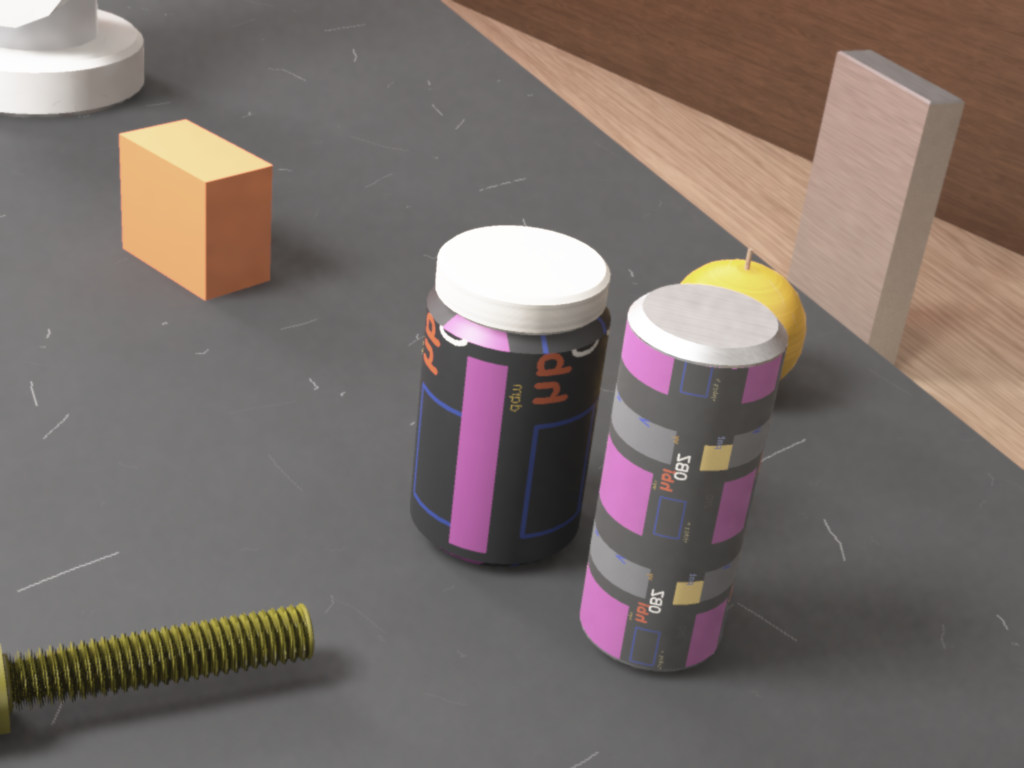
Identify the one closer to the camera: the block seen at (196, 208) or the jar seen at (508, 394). The jar.
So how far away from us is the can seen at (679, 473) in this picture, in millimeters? ~482mm.
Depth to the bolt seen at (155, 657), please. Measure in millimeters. ~480mm.
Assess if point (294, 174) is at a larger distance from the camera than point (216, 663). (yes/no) Yes.
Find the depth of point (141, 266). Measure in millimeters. ~763mm.
